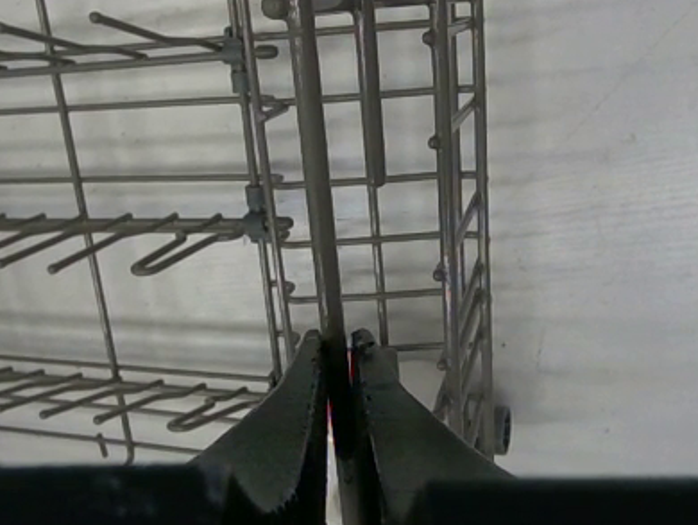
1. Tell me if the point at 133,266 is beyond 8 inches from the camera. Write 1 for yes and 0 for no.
1
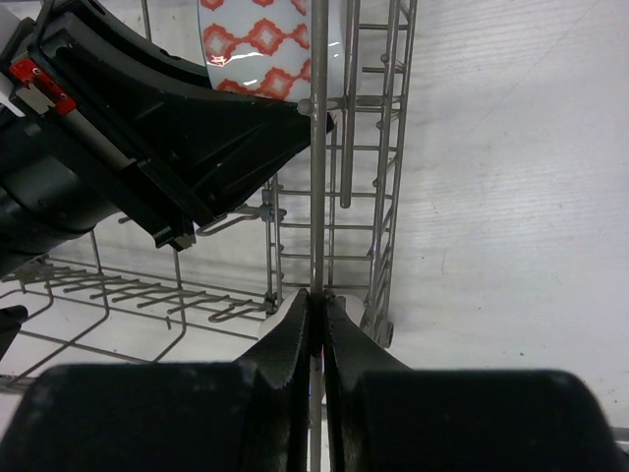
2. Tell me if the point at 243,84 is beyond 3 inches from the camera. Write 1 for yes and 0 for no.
1
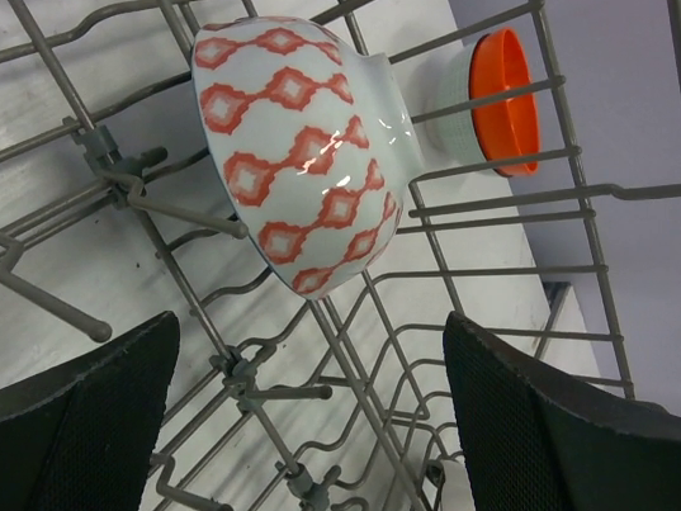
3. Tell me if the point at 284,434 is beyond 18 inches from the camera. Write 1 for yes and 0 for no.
0
